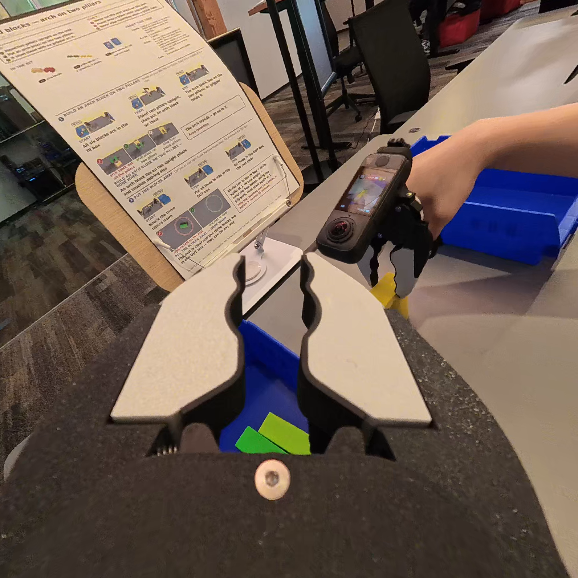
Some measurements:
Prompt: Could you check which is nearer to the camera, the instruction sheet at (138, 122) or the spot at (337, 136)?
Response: instruction sheet at (138, 122)

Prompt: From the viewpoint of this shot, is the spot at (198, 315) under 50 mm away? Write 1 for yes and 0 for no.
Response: 0

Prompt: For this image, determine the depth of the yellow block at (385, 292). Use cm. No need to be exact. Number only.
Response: 39

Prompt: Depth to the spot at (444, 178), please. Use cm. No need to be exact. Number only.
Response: 30

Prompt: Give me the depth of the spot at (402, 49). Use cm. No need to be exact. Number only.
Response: 133

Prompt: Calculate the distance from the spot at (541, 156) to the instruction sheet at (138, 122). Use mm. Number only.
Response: 491

